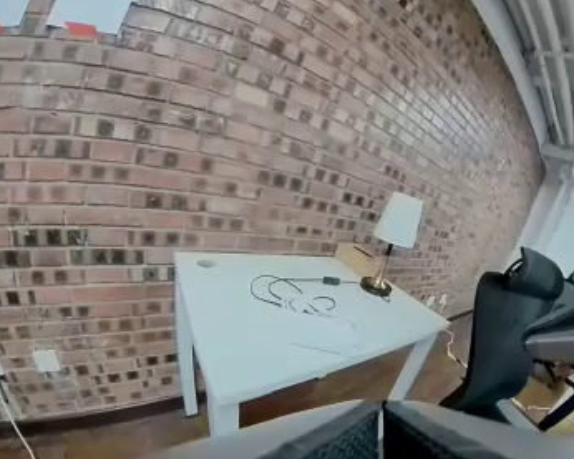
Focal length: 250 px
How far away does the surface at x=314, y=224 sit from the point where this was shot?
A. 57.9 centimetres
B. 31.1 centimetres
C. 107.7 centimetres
C
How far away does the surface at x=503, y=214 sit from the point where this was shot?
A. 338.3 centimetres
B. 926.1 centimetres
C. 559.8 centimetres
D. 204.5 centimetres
D
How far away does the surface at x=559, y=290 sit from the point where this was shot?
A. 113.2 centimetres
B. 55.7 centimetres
B
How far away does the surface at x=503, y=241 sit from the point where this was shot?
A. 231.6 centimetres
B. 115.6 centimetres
A
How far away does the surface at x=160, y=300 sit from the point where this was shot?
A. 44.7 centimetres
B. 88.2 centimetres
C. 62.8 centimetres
B
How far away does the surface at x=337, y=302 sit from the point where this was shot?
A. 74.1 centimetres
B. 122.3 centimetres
A
